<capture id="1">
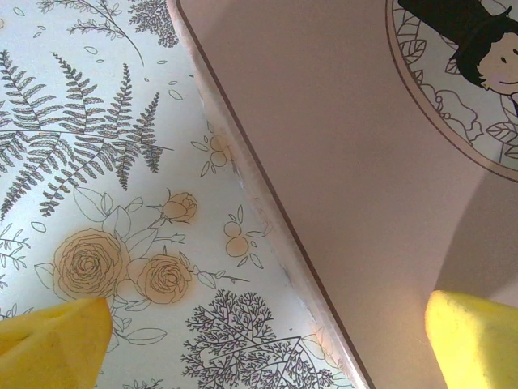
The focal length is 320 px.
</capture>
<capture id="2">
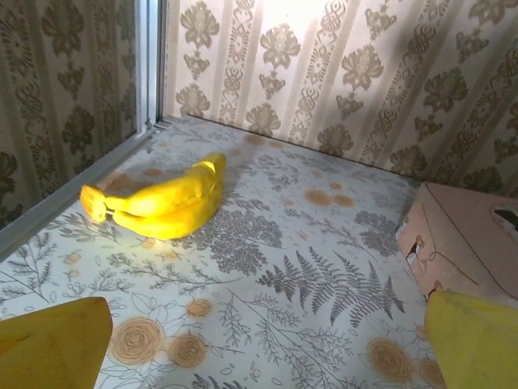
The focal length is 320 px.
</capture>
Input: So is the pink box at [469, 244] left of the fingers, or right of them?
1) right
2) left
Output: 1)
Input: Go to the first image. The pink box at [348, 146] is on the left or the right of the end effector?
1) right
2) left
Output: 1)
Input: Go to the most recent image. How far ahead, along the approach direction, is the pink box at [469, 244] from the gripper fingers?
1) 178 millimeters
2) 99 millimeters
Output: 1)
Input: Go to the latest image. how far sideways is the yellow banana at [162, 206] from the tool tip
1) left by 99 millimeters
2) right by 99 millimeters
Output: 1)
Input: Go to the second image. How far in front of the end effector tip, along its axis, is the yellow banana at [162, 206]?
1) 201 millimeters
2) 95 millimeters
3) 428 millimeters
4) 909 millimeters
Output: 1)
